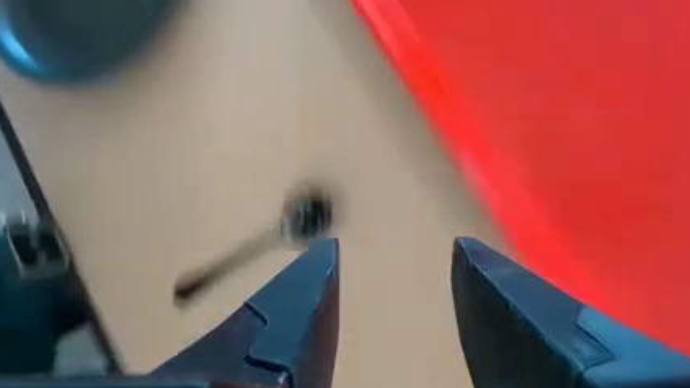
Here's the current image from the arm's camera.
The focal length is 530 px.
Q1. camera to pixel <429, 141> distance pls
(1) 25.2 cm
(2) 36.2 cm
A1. (2) 36.2 cm

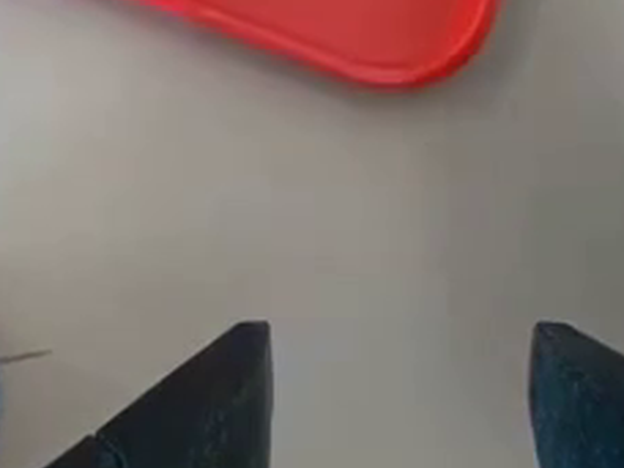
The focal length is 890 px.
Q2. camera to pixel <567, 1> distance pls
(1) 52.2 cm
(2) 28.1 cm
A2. (1) 52.2 cm

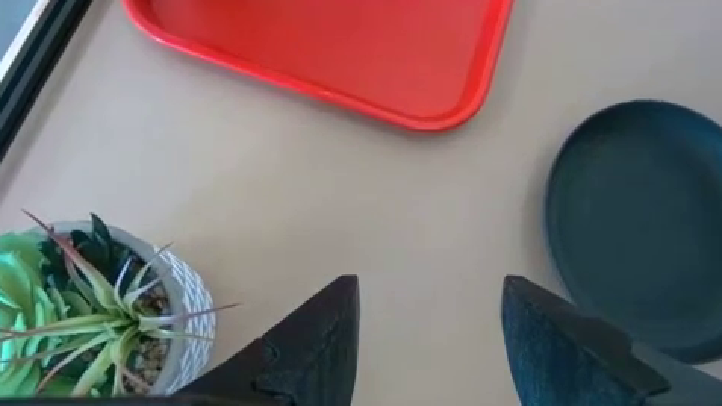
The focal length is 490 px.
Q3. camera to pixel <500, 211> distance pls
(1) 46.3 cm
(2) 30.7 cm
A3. (1) 46.3 cm

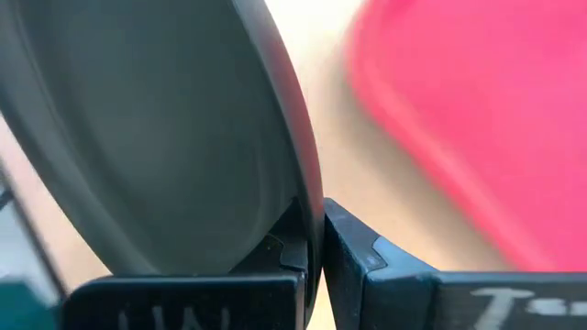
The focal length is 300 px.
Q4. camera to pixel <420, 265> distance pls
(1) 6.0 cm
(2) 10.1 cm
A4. (1) 6.0 cm

